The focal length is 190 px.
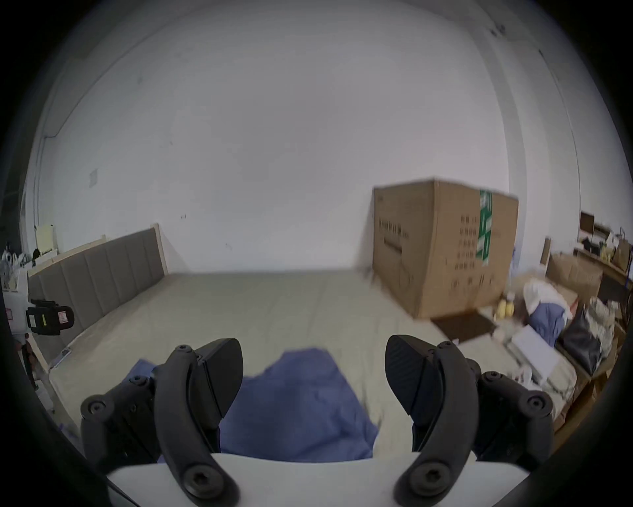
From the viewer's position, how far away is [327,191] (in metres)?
1.063

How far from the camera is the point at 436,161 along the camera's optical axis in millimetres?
1021

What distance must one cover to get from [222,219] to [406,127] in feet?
4.395

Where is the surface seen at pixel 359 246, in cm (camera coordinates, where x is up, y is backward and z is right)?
(4.8, -115.3, 26.7)

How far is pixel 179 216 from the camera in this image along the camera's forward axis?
41.13 inches

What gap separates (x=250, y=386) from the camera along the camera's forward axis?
1.263 ft

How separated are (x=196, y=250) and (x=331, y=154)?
1067 mm

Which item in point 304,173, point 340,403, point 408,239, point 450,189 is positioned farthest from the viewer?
point 304,173

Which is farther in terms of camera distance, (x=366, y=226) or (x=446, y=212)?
(x=366, y=226)

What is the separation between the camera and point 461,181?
1.058m

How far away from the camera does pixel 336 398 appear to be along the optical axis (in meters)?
0.353

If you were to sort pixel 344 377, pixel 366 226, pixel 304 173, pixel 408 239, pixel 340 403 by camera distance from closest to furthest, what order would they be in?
pixel 340 403
pixel 344 377
pixel 408 239
pixel 304 173
pixel 366 226

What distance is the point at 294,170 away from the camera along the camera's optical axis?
1.021 meters

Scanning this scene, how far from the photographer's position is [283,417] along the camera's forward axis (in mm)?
305

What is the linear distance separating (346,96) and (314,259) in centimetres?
107.9

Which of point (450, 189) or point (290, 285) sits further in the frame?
point (290, 285)

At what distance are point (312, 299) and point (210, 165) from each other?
101.3cm

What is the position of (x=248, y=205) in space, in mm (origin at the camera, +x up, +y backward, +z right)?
(291, -1060, -413)

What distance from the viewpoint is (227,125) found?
3.009ft

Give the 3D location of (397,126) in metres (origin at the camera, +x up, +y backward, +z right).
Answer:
(0.827, -0.958, 0.523)

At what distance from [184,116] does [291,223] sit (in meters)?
1.134

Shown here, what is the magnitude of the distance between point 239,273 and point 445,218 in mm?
1158

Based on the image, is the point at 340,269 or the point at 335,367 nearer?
the point at 335,367
